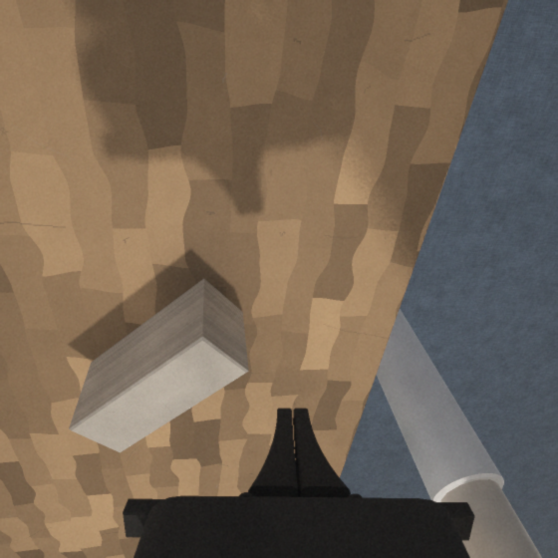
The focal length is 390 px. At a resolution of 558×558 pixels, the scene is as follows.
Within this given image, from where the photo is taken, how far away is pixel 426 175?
244mm

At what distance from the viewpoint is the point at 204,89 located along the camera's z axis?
0.652 ft

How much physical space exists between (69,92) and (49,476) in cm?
35.1

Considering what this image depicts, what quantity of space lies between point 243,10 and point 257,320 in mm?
192

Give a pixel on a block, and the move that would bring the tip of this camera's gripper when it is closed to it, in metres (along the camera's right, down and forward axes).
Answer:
[162,369], offset (-0.073, -0.010, 0.050)

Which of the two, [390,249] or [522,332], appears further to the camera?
[522,332]

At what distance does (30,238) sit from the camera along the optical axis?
23.2 centimetres

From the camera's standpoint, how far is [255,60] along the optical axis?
0.19m

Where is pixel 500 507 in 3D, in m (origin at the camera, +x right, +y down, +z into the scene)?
(0.246, 0.254, 0.434)

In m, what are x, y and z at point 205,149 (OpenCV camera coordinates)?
(-0.040, -0.071, 0.216)

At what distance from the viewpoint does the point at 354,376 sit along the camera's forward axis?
1.140 ft

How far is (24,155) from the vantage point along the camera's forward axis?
205 mm

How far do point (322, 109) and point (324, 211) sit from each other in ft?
0.20

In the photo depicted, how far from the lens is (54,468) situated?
36.4 cm

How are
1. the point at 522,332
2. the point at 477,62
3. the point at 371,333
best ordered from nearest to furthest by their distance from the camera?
the point at 477,62
the point at 371,333
the point at 522,332

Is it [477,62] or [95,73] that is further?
[477,62]

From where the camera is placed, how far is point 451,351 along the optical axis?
1.55 meters
